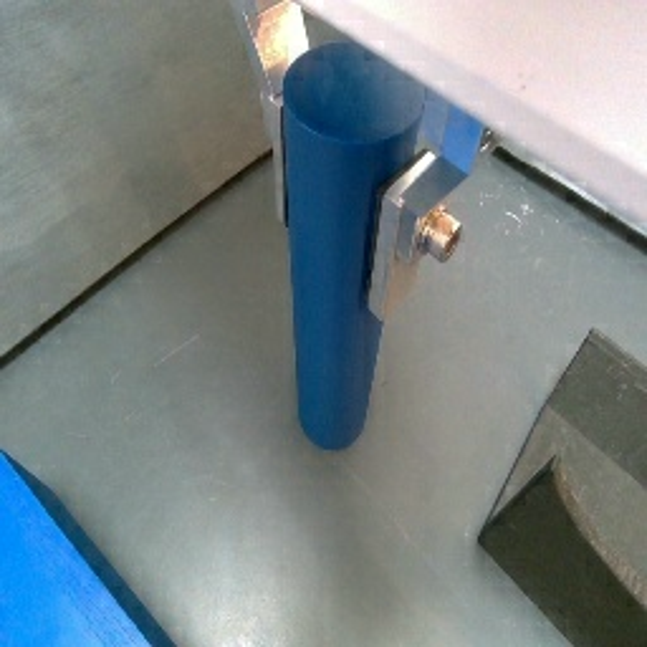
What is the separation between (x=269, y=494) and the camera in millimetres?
209

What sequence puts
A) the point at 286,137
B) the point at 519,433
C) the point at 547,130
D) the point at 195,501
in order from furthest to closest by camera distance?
the point at 519,433 → the point at 195,501 → the point at 286,137 → the point at 547,130

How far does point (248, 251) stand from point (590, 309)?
0.239 metres

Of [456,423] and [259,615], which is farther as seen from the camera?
[456,423]

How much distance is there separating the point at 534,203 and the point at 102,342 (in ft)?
1.079

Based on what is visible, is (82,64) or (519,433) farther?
(82,64)

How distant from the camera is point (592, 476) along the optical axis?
0.209 metres

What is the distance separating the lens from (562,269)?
284 millimetres

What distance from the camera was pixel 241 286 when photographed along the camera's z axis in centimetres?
27.2

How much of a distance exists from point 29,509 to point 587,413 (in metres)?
0.273

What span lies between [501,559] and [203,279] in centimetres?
21.7

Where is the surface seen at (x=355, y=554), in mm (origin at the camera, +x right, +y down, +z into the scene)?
(20, 85, 196)

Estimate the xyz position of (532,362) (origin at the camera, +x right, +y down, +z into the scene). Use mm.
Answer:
(136, 17, 248)

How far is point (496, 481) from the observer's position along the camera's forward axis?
0.214 meters

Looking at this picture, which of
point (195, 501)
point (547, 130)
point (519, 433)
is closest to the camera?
point (547, 130)

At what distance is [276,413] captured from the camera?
9.06 inches

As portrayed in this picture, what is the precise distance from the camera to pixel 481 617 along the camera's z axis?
185 millimetres

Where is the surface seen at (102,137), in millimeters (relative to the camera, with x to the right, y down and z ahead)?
(-141, -94, 260)

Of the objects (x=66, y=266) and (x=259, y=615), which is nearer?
(x=259, y=615)

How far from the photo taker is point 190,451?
219 mm

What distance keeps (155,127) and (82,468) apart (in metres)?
0.176

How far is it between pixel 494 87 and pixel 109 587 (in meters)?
0.174

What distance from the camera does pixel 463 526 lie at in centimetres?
20.3
